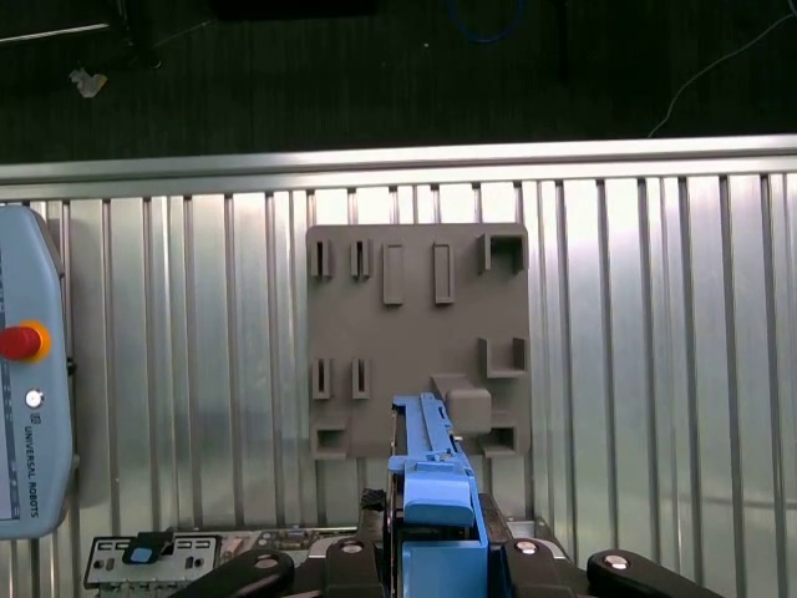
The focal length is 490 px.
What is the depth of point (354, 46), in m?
1.295
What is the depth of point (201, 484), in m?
0.467
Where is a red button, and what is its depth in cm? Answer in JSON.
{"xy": [20, 341], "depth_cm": 40.8}
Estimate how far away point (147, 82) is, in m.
1.292
